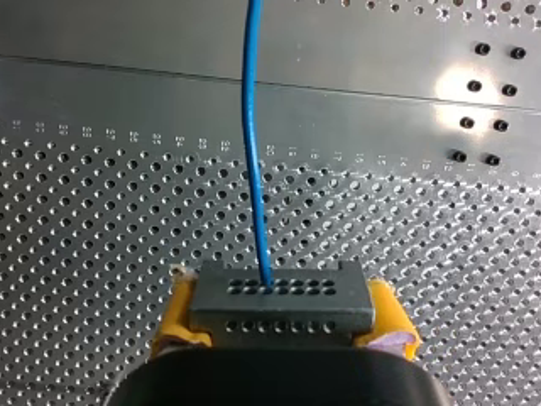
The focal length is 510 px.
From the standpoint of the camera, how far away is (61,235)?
1.553 feet

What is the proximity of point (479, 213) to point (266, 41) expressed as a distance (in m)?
0.246

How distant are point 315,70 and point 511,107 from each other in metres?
0.172

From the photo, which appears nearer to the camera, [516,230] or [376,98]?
[376,98]

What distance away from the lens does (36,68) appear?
1.417 ft

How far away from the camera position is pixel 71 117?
17.45 inches

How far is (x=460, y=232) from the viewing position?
47.2 centimetres

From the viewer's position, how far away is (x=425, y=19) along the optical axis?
420 millimetres

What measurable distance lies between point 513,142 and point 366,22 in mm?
167

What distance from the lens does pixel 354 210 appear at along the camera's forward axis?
0.466 metres

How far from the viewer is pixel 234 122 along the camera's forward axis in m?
0.444

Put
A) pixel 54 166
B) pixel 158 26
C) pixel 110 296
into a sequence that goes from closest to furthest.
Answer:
pixel 158 26 → pixel 54 166 → pixel 110 296

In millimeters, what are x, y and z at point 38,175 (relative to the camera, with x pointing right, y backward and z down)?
(-207, -458, -25)

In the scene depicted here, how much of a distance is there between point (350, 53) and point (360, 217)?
5.73 inches

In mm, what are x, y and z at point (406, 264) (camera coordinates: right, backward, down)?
(129, -481, 59)

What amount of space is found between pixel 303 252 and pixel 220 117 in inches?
5.75

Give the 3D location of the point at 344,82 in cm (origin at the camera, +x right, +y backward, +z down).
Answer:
(6.2, -43.4, -10.2)

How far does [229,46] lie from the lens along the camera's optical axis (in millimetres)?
427

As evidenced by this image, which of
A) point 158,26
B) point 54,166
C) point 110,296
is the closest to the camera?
point 158,26

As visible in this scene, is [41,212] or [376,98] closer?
[376,98]

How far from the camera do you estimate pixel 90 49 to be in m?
0.428

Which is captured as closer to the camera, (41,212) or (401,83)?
(401,83)

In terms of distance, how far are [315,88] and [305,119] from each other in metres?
0.027
